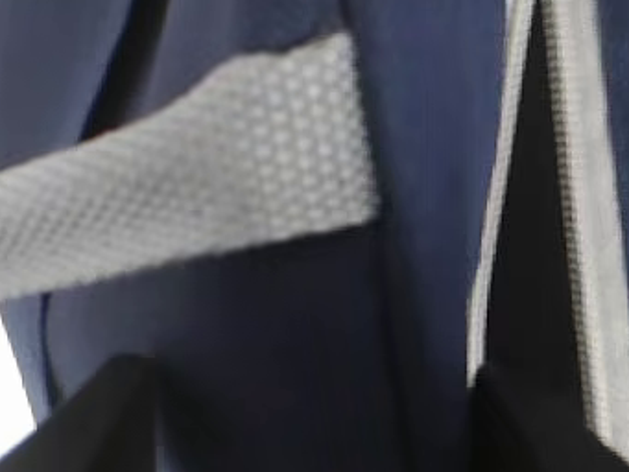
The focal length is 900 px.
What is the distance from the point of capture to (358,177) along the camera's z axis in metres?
0.099

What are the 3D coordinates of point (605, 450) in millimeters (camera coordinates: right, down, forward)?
(32, 24, 102)

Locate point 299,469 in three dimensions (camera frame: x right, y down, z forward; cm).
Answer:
(-0.2, 2.8, 10.9)

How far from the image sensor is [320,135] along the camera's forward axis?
98 mm

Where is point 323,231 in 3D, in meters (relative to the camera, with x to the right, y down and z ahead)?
(0.001, -0.001, 0.100)

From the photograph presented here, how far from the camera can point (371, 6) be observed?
96 mm

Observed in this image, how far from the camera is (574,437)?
104 millimetres

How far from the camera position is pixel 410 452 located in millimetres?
105

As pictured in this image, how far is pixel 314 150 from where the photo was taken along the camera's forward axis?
9.8 cm

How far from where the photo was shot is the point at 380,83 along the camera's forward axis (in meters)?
0.097

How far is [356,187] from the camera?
3.89 inches

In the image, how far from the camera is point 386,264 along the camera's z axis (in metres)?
0.100
